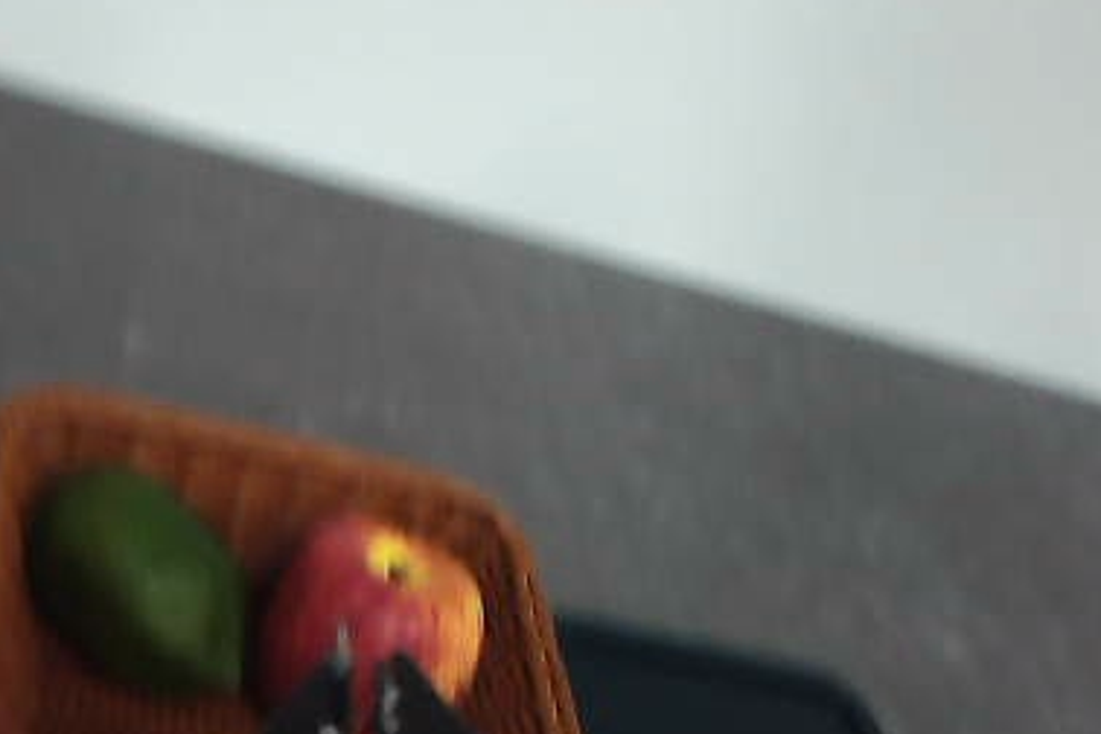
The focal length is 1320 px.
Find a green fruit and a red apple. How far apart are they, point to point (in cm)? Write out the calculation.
Green fruit: at (135, 578), depth ≈ 39.9 cm
Red apple: at (359, 578), depth ≈ 40.5 cm
Gap in the image plane ≈ 6.8 cm
Depth gap = 40.5 − 39.9 = 0.6 cm
Distance = √(gap in the image plane² + depth gap²) = √(6.8² + 0.6²) = 6.8 cm
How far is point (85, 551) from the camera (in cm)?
40.3
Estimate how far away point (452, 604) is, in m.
0.412
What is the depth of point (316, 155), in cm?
75.9
